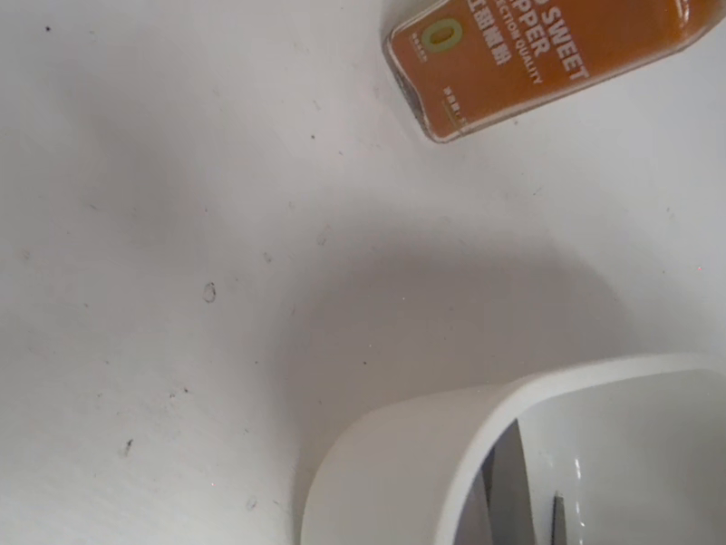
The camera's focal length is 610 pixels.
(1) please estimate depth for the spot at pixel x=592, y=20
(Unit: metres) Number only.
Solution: 0.189
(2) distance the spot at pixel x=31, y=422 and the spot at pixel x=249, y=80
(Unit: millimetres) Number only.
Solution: 116
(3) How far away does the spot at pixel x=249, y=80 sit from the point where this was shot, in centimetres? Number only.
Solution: 19.2
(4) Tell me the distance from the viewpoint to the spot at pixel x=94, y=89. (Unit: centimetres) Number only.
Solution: 15.8
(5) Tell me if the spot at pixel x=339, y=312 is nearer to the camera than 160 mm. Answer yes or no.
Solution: No.
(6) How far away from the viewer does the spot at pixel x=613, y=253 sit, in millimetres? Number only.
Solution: 313
